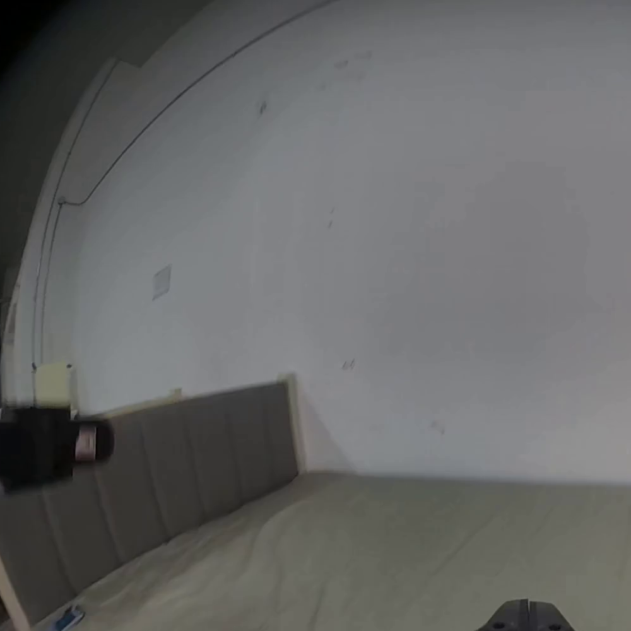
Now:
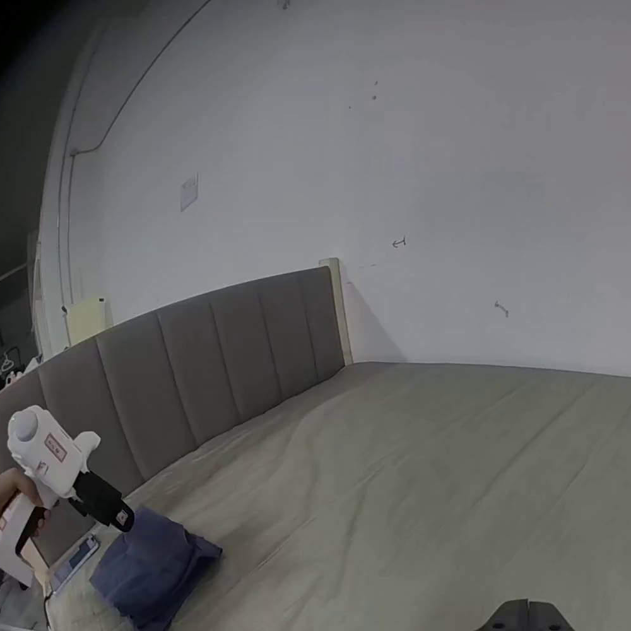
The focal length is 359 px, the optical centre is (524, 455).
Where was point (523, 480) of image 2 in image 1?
[453, 579]
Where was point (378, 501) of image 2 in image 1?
[335, 598]
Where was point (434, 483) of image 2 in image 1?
[380, 583]
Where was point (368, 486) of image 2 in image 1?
[326, 585]
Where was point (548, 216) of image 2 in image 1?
[477, 342]
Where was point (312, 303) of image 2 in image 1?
[271, 414]
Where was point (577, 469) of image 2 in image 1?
[498, 568]
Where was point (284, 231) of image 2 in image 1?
[247, 338]
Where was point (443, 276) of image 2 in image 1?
[388, 395]
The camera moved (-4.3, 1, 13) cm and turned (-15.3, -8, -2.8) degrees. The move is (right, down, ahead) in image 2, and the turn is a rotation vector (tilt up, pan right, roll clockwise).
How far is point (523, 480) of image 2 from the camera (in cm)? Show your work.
Same point in image 1: (453, 579)
Lens distortion: too large to triangulate
Depth ≈ 52.2 cm
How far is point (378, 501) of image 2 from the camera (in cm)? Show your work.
Same point in image 1: (335, 598)
Lens distortion: too large to triangulate
Depth ≈ 47.4 cm
